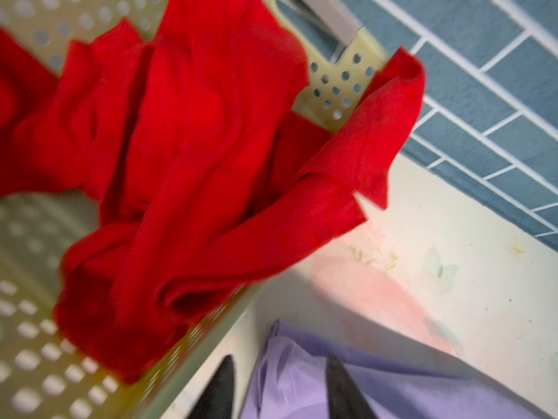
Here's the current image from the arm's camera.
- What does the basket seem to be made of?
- It seems to be made of plastic.
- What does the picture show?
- A crumpled red cloth hangs over the side of a pale yellow perforated basket, with a lilac cloth on a light surface next to it and blue-grey brick-patterned tiling behind.
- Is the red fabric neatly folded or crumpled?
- The red fabric is crumpled and hangs over the basket's edge.
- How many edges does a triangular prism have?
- Nine edges
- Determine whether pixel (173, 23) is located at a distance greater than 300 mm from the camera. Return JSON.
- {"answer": false}
